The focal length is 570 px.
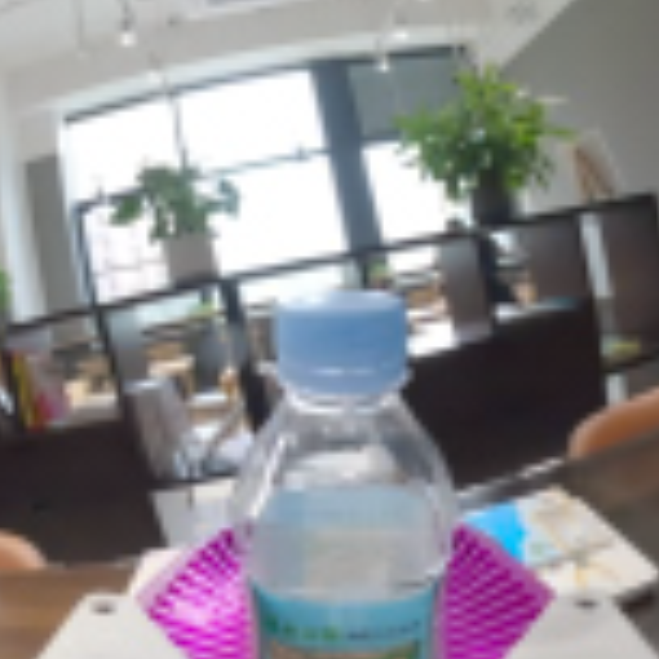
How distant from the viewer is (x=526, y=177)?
1806 millimetres

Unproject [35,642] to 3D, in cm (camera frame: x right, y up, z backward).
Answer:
(-37.2, -40.8, -56.3)

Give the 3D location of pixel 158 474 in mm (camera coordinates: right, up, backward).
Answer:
(-522, -450, -1642)

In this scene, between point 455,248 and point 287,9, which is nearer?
point 455,248

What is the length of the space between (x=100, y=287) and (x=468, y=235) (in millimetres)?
5283

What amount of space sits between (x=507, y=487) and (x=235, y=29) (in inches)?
227.75

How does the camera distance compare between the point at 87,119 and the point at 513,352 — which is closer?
the point at 513,352

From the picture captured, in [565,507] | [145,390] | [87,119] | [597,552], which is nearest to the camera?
[597,552]

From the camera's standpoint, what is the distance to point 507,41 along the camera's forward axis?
5.37 metres

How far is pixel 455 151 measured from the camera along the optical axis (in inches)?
67.84

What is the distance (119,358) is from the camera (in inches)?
63.06

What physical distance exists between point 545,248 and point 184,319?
439.7 cm

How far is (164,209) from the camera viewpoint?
5.856 feet

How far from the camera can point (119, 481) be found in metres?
1.56

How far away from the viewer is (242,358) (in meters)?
1.53

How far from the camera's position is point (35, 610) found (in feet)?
2.13

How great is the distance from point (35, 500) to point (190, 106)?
530.0 centimetres

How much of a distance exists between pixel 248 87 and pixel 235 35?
2.232 ft

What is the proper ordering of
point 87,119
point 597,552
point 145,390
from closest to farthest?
point 597,552 → point 145,390 → point 87,119

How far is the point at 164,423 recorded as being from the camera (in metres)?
1.69

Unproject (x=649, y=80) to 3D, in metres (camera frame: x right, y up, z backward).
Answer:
(2.465, 1.862, -3.516)

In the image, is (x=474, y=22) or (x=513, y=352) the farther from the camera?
(x=474, y=22)

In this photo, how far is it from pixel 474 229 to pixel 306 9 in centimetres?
490.3
